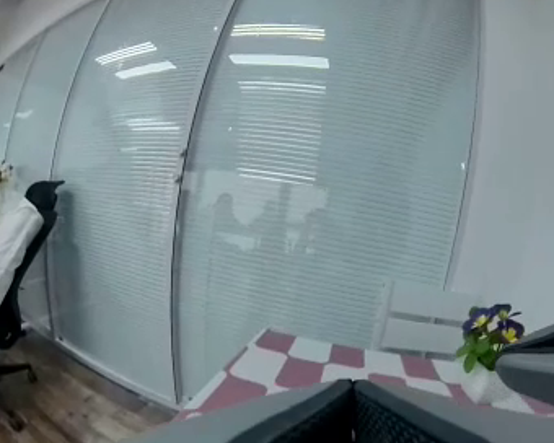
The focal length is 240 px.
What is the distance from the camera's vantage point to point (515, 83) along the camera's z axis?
0.629m

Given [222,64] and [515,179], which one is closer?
[515,179]

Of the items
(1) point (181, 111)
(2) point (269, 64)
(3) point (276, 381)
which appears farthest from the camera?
(1) point (181, 111)

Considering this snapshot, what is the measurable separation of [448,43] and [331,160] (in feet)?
2.288

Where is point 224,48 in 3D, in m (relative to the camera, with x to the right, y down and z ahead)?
(-0.264, -0.754, 1.028)

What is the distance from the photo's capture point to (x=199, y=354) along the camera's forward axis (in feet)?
3.328

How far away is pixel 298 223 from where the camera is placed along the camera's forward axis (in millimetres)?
887

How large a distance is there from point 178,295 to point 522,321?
1343 mm

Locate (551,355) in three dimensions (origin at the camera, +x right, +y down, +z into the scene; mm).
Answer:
(158, 77, 72)

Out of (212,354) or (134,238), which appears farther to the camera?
(134,238)

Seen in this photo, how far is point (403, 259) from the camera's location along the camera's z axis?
0.762m

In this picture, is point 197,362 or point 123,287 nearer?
point 197,362

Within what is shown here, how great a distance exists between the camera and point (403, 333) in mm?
679

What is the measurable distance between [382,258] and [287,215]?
37.0 cm

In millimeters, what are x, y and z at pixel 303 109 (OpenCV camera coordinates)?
(84, -415, 901)

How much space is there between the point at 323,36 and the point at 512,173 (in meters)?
0.904

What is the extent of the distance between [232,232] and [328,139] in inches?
19.36

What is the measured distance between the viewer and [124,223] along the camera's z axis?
1.133 metres

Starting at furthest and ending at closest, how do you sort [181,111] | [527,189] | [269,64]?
[181,111] > [269,64] > [527,189]

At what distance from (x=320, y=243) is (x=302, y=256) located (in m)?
0.081

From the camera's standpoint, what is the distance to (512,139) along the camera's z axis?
63.3cm

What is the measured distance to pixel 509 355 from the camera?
9.9 centimetres

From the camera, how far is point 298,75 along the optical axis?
915mm
